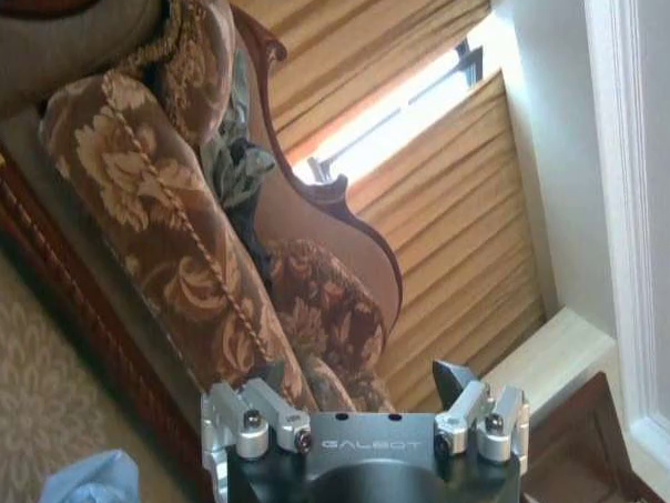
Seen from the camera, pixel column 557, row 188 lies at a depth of 101.7 inches.
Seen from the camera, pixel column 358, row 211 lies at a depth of 103.7 inches.
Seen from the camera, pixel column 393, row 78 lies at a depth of 95.4 inches.
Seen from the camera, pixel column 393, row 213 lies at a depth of 107.2 inches.
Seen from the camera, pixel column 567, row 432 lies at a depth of 91.8 inches.
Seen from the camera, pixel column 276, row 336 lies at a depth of 41.7 inches.
